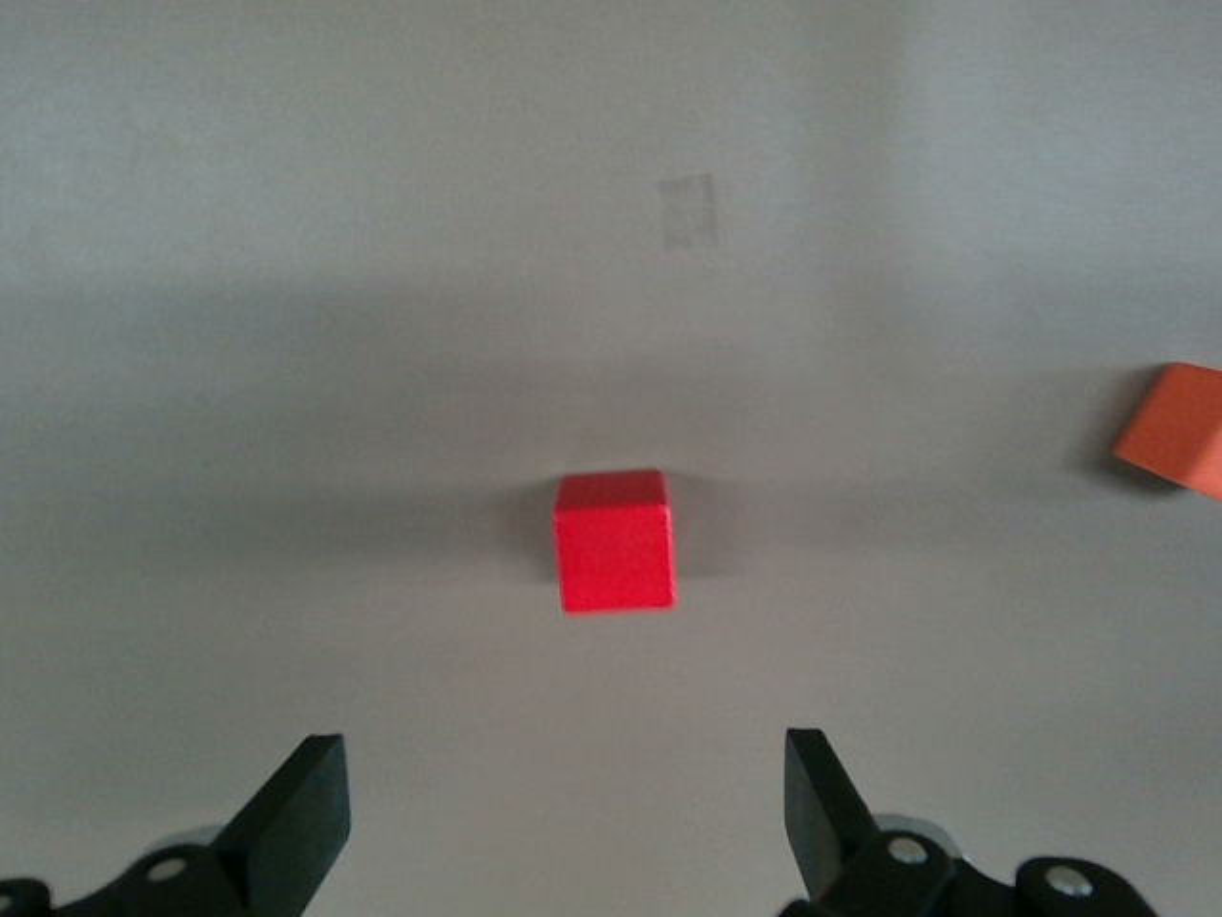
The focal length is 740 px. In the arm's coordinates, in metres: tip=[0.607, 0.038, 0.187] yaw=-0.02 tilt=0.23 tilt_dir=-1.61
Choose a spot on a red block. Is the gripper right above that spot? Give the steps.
Red block: at (613, 514)
Going straight down, the gripper lands at: (594, 493)
Offset right in the image ≈ 0.008 m
Offset up in the image ≈ -0.006 m
Image right, in the arm's axes = (cos(yaw), sin(yaw)) = (cos(-0.02), sin(-0.02)) = (1.000, -0.020)
Image up, in the arm's axes = (-sin(yaw), cos(yaw)) = (0.020, 1.000)
Move = offset right × image right + offset up × image up = 0.008 × (1.000, -0.020) + (-0.006) × (0.020, 1.000) = (0.008, -0.006) m
Target = tip + move = (0.607, 0.038) + (0.008, -0.006) = (0.615, 0.032) m
Distance to move = √(0.008² + (-0.006)²) = 0.010 m
Lined up (within 0.02 m)? 0.010 < 0.02, so yes
